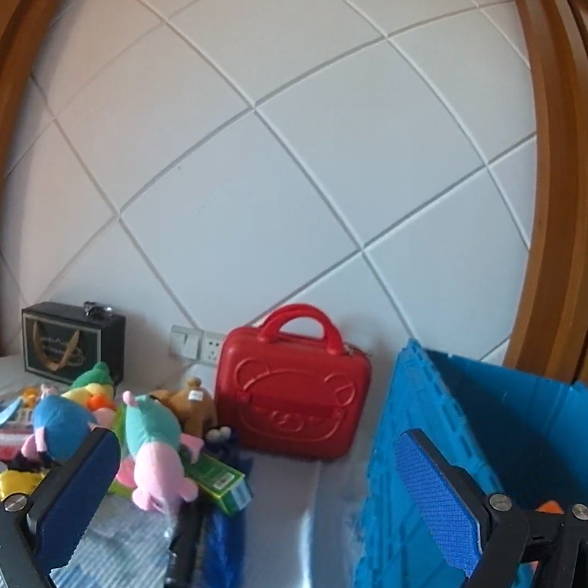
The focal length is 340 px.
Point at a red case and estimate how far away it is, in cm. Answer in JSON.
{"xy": [293, 394], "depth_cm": 60.2}
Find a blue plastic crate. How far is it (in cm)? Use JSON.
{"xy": [404, 582], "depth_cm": 17.6}
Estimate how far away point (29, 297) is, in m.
0.83
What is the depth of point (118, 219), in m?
0.75
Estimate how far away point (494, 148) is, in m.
0.59
